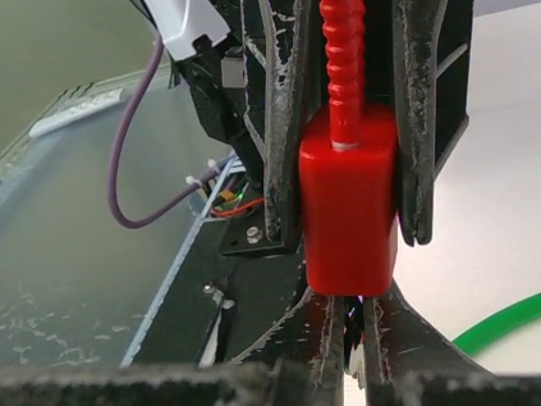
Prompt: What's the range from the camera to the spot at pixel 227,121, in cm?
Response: 42.5 centimeters

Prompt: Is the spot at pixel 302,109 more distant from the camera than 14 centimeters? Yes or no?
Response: no

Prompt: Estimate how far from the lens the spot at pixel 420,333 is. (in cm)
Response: 8.8 centimeters

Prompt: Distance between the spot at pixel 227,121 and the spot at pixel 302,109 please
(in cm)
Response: 32.1 centimeters

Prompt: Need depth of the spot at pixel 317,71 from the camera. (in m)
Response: 0.113 meters

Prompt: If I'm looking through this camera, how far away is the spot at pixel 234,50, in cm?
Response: 39.8 centimeters

